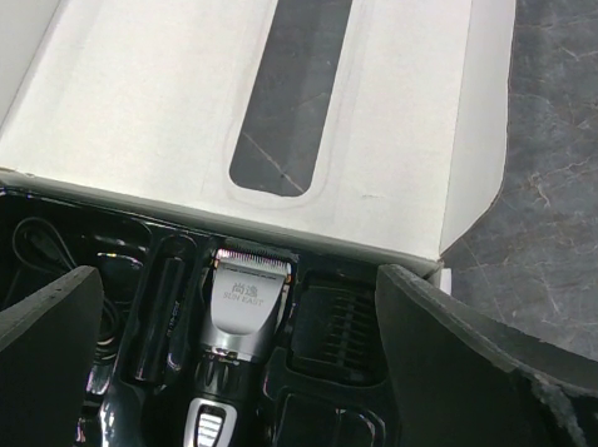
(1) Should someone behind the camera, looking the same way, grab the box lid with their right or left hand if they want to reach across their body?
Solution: right
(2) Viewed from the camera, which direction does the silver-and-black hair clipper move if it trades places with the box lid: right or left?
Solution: left
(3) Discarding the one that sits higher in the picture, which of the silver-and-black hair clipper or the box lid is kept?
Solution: the silver-and-black hair clipper
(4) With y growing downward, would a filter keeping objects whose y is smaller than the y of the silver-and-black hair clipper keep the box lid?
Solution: yes
